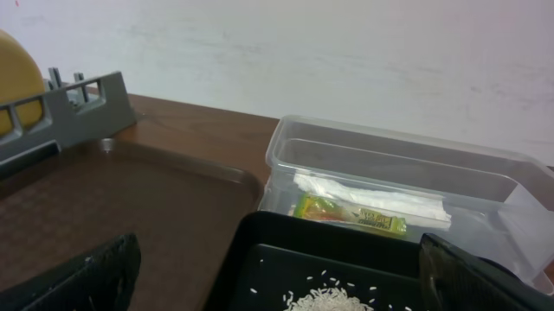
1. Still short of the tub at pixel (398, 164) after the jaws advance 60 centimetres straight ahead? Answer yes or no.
No.
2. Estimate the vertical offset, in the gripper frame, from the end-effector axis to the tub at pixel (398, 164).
9.9 centimetres down.
